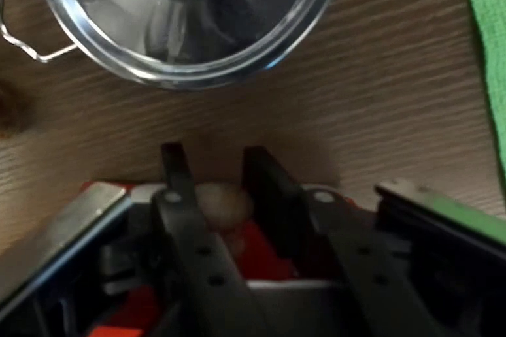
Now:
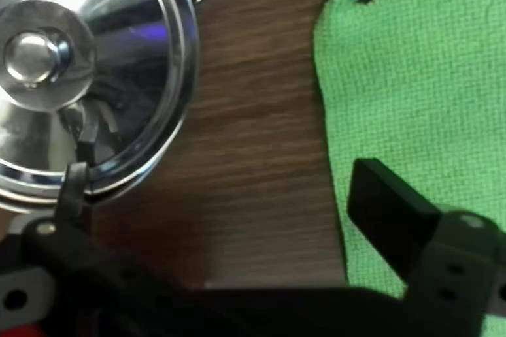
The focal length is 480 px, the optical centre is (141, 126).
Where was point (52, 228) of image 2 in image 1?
on the gripper
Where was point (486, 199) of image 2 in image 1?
out of view
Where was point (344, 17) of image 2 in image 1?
out of view
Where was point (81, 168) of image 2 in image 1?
moved
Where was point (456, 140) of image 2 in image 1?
out of view
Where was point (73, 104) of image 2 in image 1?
moved
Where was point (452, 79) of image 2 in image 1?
out of view
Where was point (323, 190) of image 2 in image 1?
out of view
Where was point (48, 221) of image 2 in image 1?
on the gripper
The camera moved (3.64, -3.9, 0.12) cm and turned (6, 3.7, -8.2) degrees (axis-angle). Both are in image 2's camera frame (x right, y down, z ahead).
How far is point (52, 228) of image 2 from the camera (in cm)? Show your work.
Same point in image 1: it moves with the camera, so can't triangulate
Depth ≈ 11.4 cm
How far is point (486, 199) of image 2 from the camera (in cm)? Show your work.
Same point in image 1: out of view, so can't triangulate
Depth ≈ 16.4 cm
